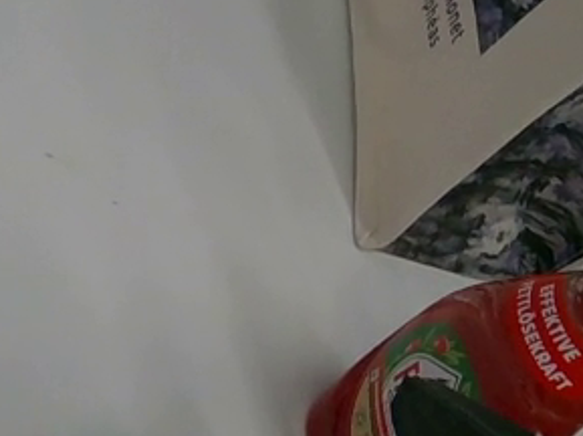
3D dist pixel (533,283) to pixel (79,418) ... 8.0 inches
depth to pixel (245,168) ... 19.1 inches
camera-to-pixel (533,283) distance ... 11.9 inches
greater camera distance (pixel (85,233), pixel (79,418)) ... pixel (85,233)
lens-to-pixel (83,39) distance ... 19.0 inches
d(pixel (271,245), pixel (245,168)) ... 2.1 inches
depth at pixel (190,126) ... 19.1 inches
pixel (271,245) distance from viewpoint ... 18.1 inches
